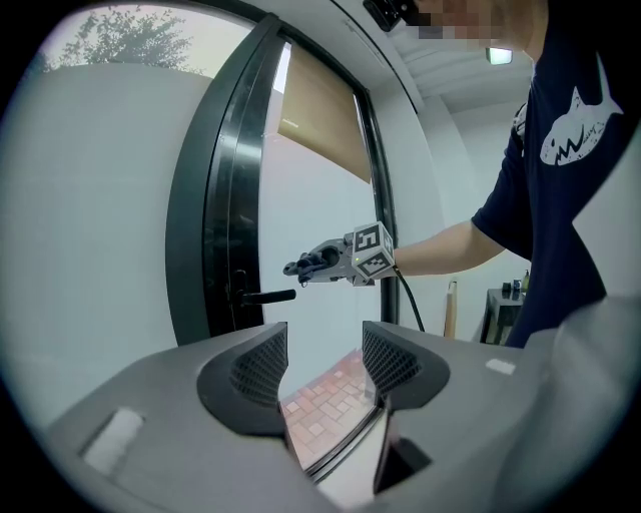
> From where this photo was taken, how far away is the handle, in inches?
11.2 inches
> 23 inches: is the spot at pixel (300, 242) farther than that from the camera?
no
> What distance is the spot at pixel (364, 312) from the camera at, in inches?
26.9 inches
